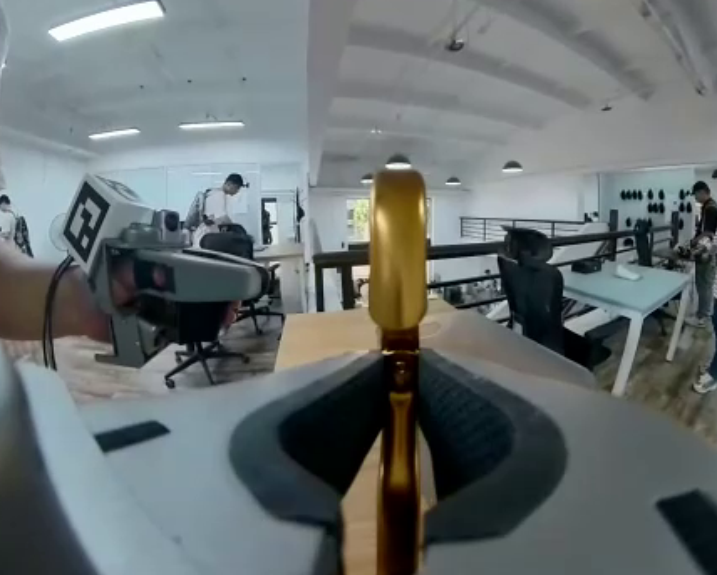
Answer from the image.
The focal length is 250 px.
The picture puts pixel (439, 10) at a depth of 174cm.
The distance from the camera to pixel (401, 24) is 210cm.
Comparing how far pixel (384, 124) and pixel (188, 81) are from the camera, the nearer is pixel (188, 81).
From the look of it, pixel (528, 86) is 292cm from the camera.
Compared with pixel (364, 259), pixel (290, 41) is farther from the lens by 111cm.
